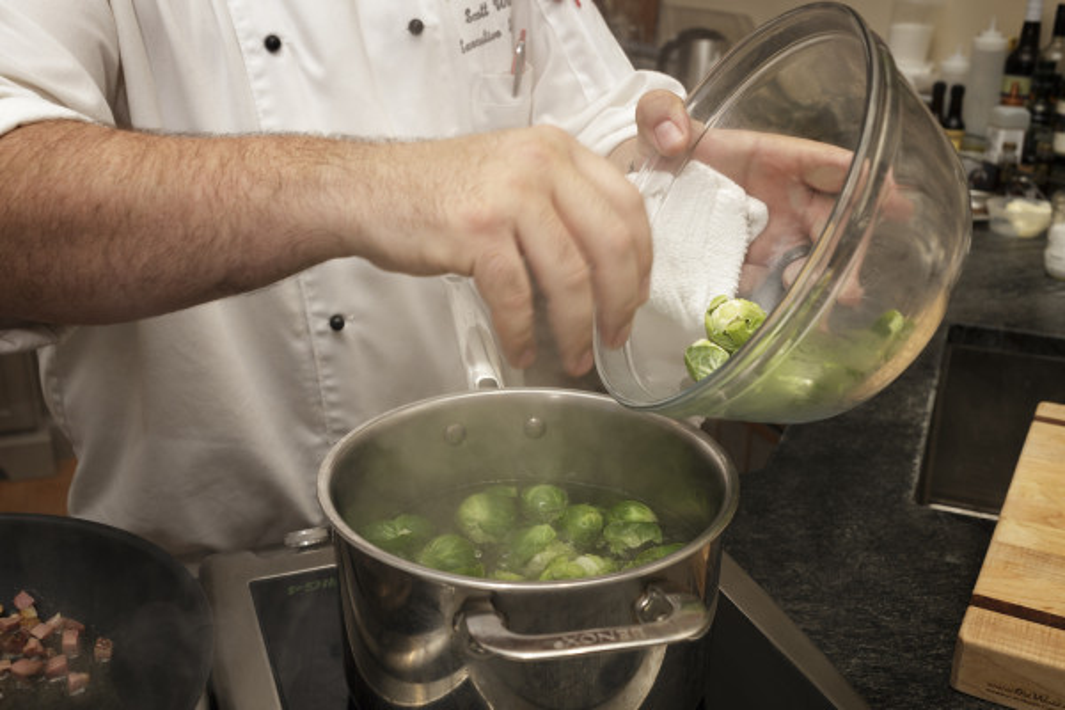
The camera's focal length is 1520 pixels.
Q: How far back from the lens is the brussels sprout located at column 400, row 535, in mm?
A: 887 millimeters.
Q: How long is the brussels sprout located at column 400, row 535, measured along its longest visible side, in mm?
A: 42 millimeters.
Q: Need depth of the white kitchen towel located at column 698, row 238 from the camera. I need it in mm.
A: 889 millimeters.
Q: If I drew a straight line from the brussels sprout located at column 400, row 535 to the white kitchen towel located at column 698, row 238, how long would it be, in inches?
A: 9.7 inches.
